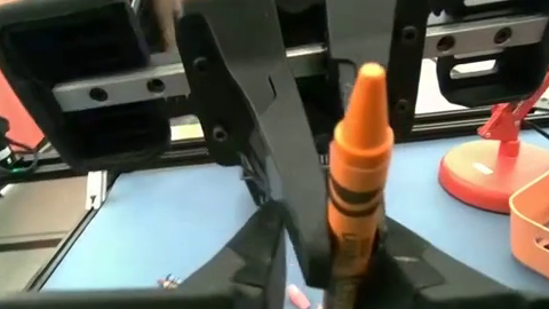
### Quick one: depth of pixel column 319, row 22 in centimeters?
12.6

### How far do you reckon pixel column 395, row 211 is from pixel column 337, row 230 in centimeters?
40.3

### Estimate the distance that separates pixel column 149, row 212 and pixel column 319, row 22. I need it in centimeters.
45.0

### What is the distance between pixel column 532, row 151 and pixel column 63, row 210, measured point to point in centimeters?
231.5

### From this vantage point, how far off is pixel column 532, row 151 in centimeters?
47.8

